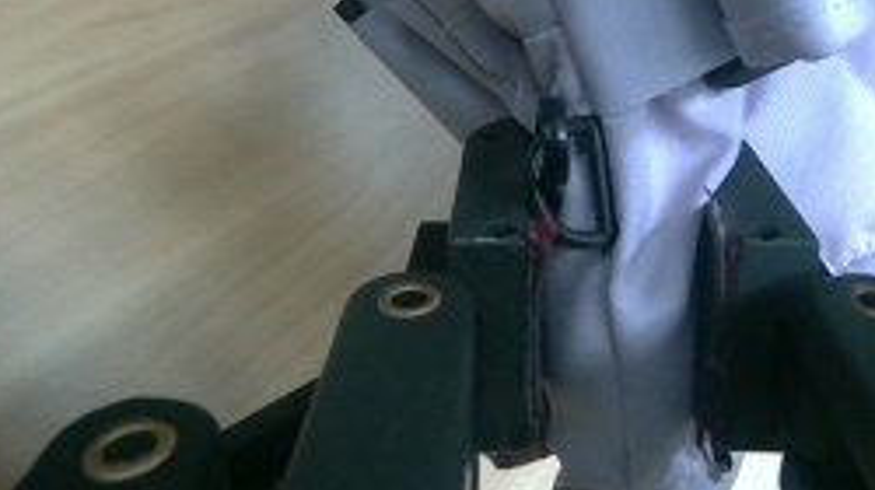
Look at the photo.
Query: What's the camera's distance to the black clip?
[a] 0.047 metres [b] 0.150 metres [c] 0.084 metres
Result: c
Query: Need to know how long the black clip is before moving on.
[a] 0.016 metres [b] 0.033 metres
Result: a
